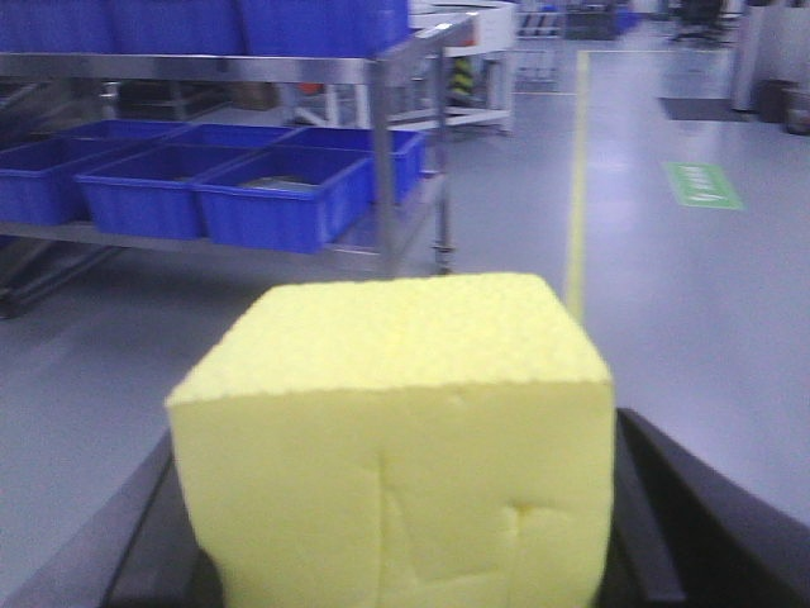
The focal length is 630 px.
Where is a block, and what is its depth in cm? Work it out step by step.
Location: (406, 430)
Edges: (174, 440), (614, 440)
Apparent size = 614 - 174 = 440 px
Real size ~ 5.5 cm
Distance from the camera = focal length * real size / apparent size = 630 * 5.5 / 440 = 7.9 cm
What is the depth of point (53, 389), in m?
1.84
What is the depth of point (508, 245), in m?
2.57
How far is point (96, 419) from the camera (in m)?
1.70
